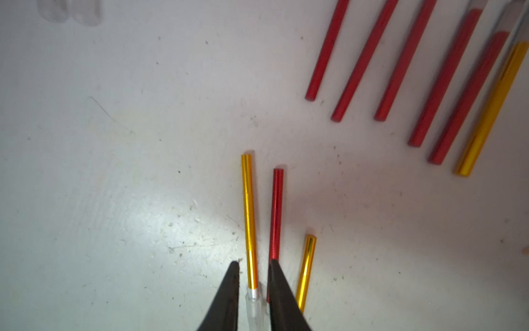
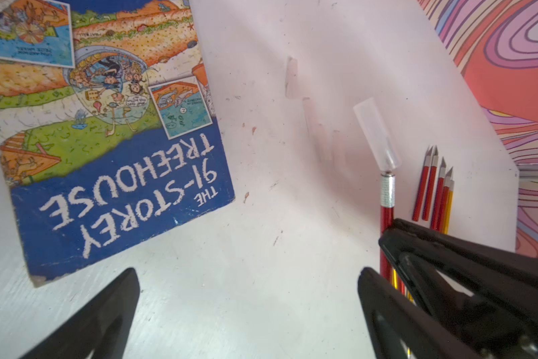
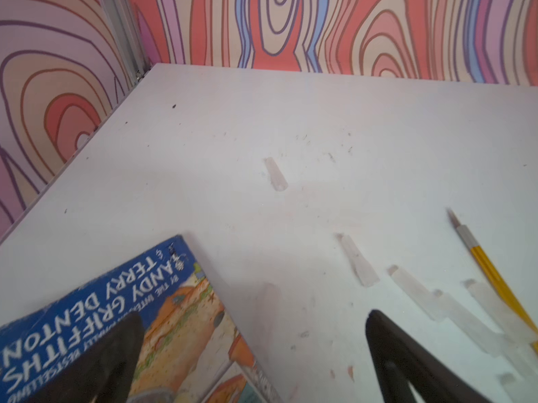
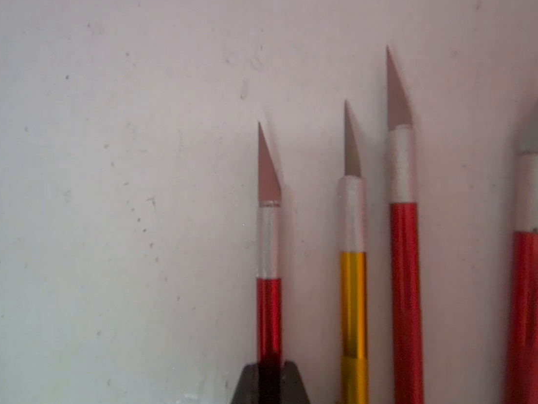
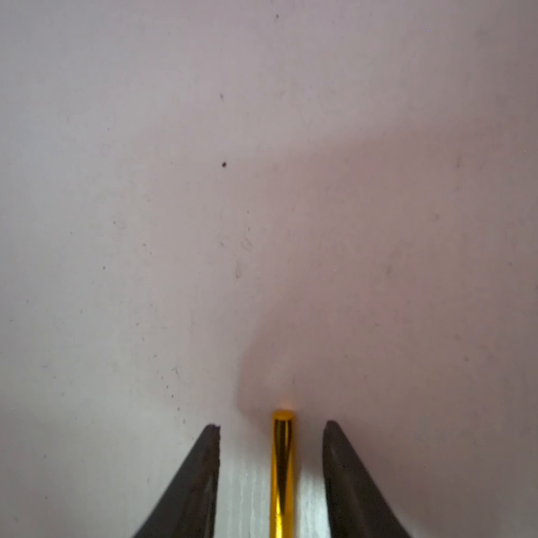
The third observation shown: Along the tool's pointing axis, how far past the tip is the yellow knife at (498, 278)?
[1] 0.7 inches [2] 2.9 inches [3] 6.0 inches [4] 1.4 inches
[2] 2.9 inches
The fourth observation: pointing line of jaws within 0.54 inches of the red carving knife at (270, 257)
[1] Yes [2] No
[2] No
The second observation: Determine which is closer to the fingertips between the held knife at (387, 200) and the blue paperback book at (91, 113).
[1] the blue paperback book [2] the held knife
[2] the held knife
